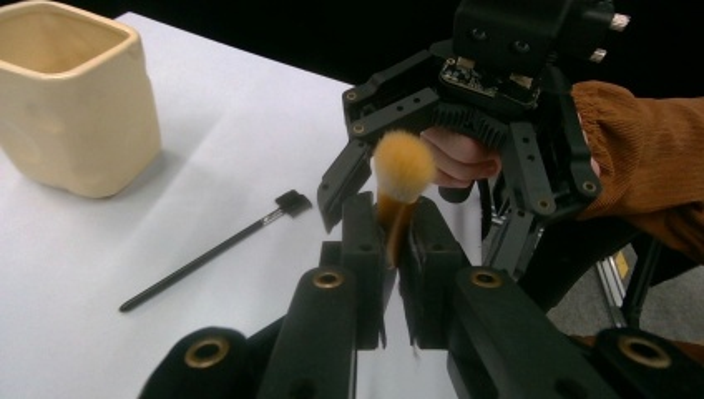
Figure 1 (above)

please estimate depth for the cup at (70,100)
The depth is 212mm.
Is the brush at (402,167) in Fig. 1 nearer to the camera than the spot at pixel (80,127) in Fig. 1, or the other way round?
Looks like the brush at (402,167) in Fig. 1.
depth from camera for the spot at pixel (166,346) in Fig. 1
I'd say 223mm.
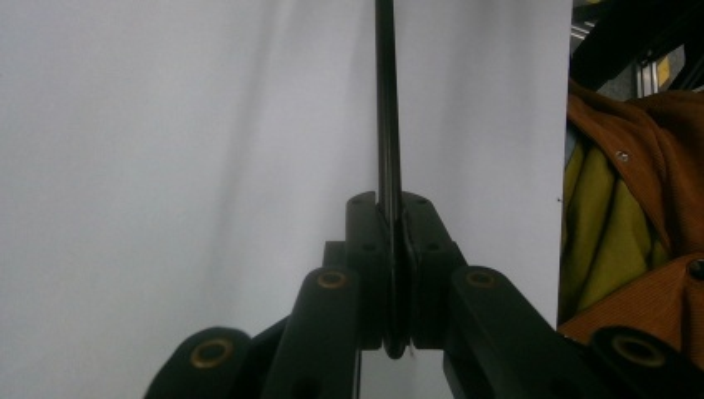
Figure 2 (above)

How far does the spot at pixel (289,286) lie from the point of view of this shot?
About 151mm from the camera.
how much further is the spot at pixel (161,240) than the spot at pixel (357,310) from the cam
Looks like 84mm.
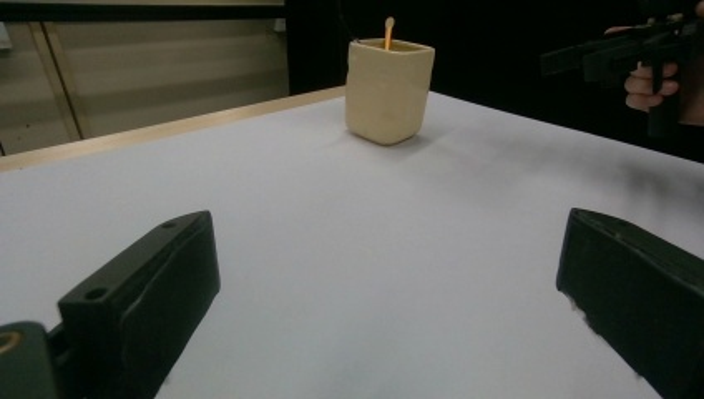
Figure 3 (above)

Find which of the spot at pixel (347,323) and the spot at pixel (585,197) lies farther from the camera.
The farther one is the spot at pixel (585,197).
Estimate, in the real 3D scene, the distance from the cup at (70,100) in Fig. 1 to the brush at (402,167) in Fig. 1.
Straight line: 232mm.
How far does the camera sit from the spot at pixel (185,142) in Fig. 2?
The depth is 159mm.
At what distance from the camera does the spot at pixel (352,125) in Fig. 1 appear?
About 176mm.
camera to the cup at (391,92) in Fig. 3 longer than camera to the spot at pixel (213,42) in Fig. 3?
no
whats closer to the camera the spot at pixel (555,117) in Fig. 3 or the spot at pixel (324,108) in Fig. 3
The closer one is the spot at pixel (324,108) in Fig. 3.
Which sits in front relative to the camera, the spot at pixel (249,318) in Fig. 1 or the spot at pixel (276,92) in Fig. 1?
Going with the spot at pixel (249,318) in Fig. 1.
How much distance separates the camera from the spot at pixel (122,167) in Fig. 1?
273mm from the camera.
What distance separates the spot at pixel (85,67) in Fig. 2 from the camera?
It's about 159mm away.
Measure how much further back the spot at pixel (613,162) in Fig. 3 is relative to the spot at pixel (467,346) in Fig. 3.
Roughly 254mm farther from the camera.
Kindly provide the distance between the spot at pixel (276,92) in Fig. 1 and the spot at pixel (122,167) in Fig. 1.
The distance is about 210mm.
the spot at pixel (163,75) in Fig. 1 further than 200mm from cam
yes
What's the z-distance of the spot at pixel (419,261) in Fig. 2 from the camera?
Looks like 76mm.
